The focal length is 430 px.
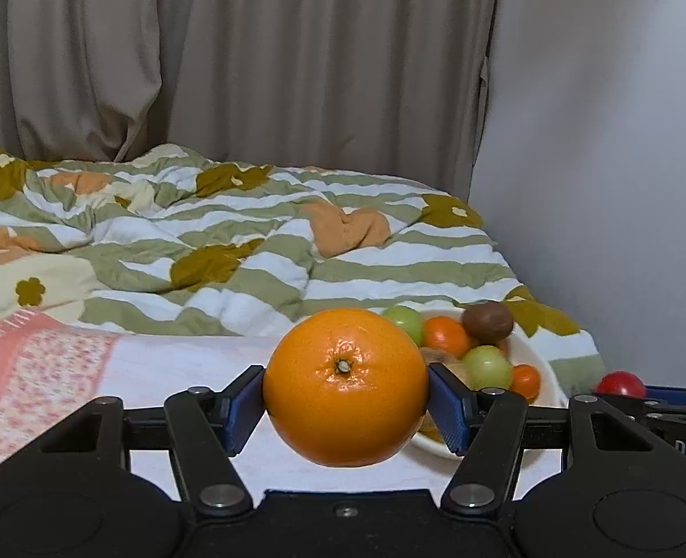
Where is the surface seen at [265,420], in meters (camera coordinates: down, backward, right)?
(0.124, -0.355, -0.069)

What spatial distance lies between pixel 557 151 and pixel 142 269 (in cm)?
103.8

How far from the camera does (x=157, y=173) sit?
1156 mm

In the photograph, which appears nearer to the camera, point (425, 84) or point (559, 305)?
point (559, 305)

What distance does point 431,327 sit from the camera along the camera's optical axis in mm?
419

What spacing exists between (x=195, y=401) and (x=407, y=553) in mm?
71

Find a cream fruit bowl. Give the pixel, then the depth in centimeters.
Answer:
[540,369], 41.0 centimeters

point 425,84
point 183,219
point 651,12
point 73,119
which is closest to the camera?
point 651,12

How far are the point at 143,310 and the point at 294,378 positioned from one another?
68.6 centimetres

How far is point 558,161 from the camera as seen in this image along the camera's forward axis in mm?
983

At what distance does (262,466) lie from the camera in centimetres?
31.7

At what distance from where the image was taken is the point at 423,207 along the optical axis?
117.4 cm

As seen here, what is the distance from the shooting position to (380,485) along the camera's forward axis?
31.5 cm

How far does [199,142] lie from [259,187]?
0.401 metres

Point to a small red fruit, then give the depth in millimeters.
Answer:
(620, 384), 187 millimeters

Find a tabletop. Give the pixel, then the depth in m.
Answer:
[187, 364], 0.397 m

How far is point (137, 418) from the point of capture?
0.311 ft

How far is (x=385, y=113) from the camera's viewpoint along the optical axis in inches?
56.26

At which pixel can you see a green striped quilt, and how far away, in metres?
(210,245), 0.909 metres

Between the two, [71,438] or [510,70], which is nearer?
[71,438]

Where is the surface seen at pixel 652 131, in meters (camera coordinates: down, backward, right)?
(-0.302, -0.662, 0.633)
